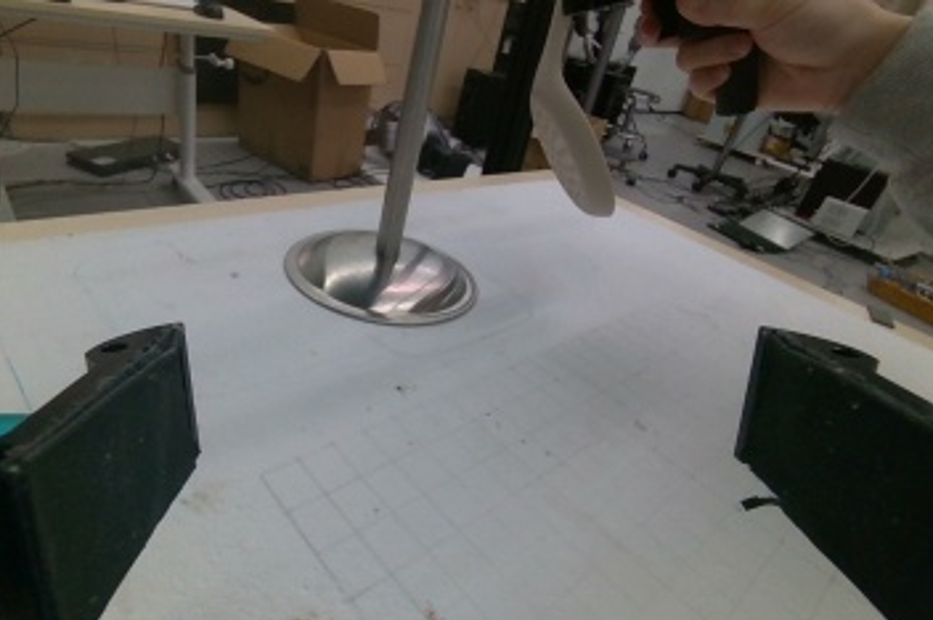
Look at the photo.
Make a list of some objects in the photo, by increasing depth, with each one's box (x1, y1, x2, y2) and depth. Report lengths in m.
metal rod: [374, 0, 448, 291]; 0.352 m
metal bowl: [284, 231, 477, 326]; 0.424 m
metal rod: [178, 34, 196, 180]; 1.842 m
cardboard box: [228, 0, 384, 180]; 2.222 m
metal rod: [583, 3, 628, 114]; 3.427 m
office chair: [668, 114, 747, 199]; 3.620 m

